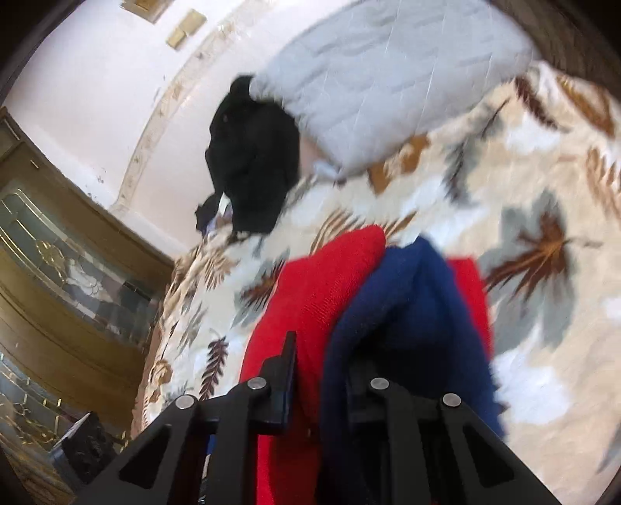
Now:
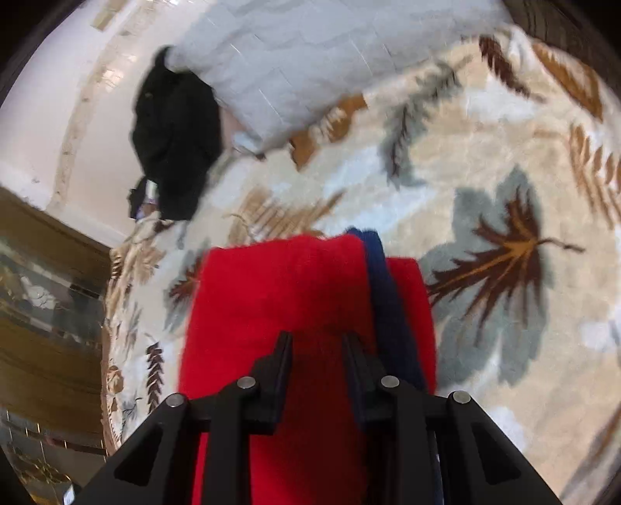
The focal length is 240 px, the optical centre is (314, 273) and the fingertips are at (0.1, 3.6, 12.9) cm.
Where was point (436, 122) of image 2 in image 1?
[486, 156]
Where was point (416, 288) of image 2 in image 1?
[474, 281]
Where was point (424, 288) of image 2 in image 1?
[481, 281]
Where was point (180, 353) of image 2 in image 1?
[246, 347]
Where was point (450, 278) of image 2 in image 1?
[500, 271]
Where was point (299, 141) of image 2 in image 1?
[375, 171]
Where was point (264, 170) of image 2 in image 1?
[345, 194]
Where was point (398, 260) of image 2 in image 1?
[461, 261]
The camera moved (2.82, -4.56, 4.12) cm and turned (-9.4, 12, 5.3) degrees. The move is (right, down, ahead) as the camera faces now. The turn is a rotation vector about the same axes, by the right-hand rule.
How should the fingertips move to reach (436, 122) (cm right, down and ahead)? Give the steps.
Match in image 1: (486, 156)
Lens distortion: too large to triangulate
Depth ≈ 17.7 cm
Right of the camera ≈ 11.9 cm
Down from the camera ≈ -14.8 cm
From the fingertips = (right, down, depth) − fingertips = (11.9, -14.8, 17.7) − (0.1, 3.6, 12.9) = (11.8, -18.4, 4.8) cm
Between the fingers? no
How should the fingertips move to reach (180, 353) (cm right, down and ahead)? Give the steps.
Match in image 1: (246, 347)
Lens distortion: too large to triangulate
Depth ≈ 27.4 cm
Right of the camera ≈ -18.2 cm
Down from the camera ≈ 10.8 cm
From the fingertips = (right, down, depth) − fingertips = (-18.2, 10.8, 27.4) − (0.1, 3.6, 12.9) = (-18.3, 7.2, 14.5) cm
Between the fingers? no
